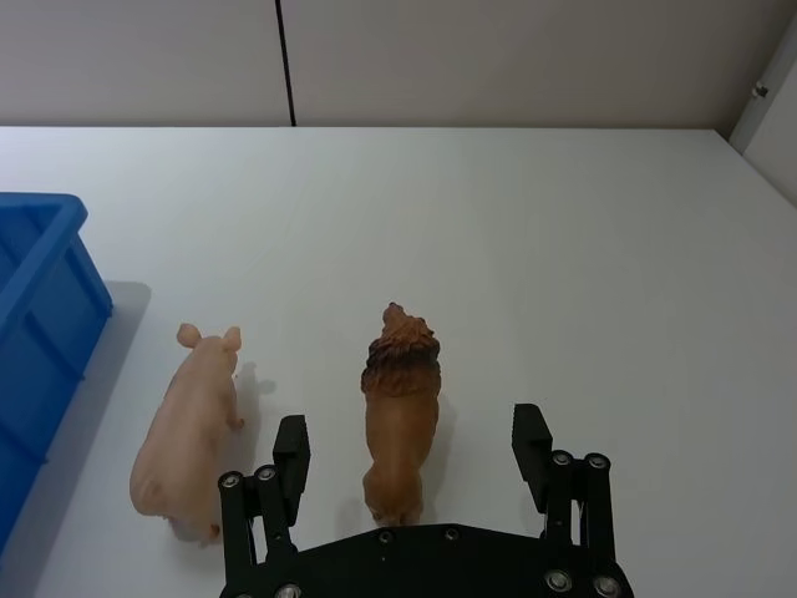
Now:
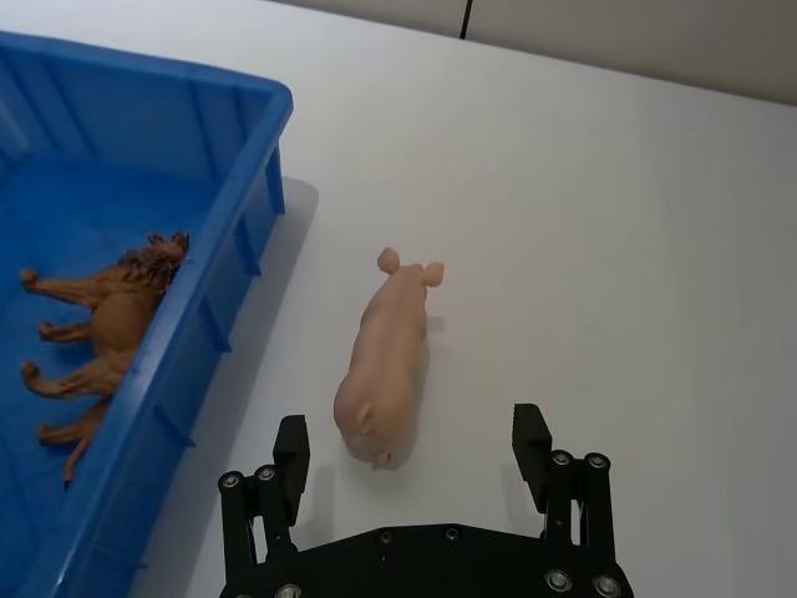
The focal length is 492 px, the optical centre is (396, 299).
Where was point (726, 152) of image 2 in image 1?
[534, 177]
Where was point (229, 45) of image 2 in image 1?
[63, 172]
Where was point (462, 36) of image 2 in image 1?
[291, 124]
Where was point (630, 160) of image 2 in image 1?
[449, 200]
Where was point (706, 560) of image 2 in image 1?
hidden
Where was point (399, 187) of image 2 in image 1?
[230, 268]
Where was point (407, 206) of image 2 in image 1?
[238, 283]
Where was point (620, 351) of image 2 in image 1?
[449, 372]
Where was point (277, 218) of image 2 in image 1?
[105, 322]
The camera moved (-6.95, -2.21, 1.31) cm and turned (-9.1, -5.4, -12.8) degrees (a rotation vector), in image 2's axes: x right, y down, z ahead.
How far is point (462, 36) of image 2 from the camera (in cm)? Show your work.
In image 1: (291, 124)
Lens distortion: small
With the camera's turn undone = (291, 124) rotated by (9.1, 5.4, 12.8) degrees = (385, 18)
Disparity in x = 385 - 462 = -77 px
Pixels from centre = 385 - 396 = -11 px
Depth = (focal length * move right - pixels from centre * move ahead) / disparity = (492 * (-6.95) - (-11) * 1.31) / (-77) = (-3419.4 - (-14.41)) / (-77) = -3404.99 / (-77) = 44.2 cm
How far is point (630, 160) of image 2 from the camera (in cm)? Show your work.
In image 1: (449, 200)
Lens distortion: small
With the camera's turn undone = (449, 200) rotated by (9.1, 5.4, 12.8) degrees = (531, 134)
Disparity in x = 531 - 630 = -99 px
Pixels from centre = 531 - 396 = 135 px
Depth = (focal length * move right - pixels from centre * move ahead) / disparity = (492 * (-6.95) - 135 * 1.31) / (-99) = (-3419.4 - 176.85) / (-99) = -3596.25 / (-99) = 36.3 cm
